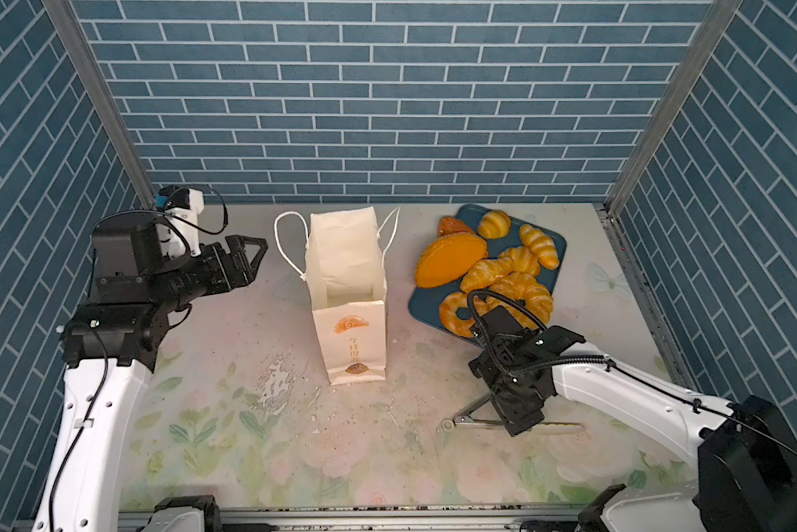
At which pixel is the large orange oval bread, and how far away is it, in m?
(445, 259), 1.049 m
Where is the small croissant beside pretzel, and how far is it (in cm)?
(521, 258), 107.9 cm
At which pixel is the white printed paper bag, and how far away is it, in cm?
(346, 257), 96.1 cm
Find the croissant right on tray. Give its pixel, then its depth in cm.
(544, 248), 111.7 cm
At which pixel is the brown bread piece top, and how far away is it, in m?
(446, 224), 1.167 m
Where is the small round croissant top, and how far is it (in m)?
(494, 224), 1.157 m
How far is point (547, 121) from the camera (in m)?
1.091
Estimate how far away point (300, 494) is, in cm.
81.2
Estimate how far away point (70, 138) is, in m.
0.946
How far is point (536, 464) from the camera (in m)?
0.841
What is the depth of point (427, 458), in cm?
84.9
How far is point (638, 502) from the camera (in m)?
0.588
